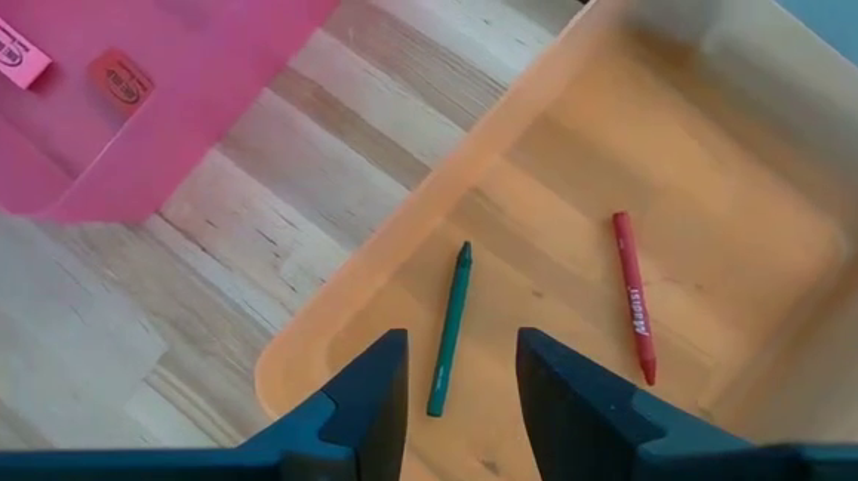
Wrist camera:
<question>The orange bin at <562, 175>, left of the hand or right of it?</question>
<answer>right</answer>
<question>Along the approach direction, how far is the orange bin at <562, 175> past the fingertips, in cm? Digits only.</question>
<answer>15.8</answer>
